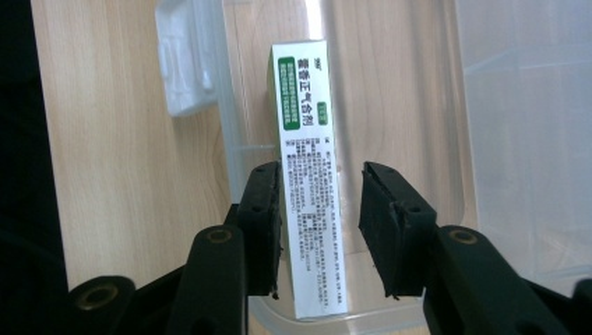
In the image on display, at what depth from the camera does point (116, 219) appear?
23.4 cm

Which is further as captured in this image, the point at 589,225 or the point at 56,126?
the point at 589,225

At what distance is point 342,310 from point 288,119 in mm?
101

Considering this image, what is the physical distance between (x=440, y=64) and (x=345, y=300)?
210 millimetres

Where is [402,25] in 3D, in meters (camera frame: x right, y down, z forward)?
(0.090, -0.119, 0.253)

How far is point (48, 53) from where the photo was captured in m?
0.226

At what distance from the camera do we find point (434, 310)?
0.069 meters

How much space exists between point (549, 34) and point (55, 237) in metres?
0.497

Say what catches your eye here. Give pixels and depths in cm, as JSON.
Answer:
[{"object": "green-white box", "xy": [312, 194], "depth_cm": 15.4}]

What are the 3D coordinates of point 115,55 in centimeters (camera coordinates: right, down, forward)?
(-13.8, -8.6, 23.1)

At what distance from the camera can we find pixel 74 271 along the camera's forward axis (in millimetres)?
232

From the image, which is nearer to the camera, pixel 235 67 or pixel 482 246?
pixel 482 246

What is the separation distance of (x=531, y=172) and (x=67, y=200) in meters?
0.387

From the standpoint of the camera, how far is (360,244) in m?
0.255

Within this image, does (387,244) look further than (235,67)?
No

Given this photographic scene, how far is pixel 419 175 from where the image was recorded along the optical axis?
0.257 metres

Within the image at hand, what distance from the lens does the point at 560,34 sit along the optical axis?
267mm

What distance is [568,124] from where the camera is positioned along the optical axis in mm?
271
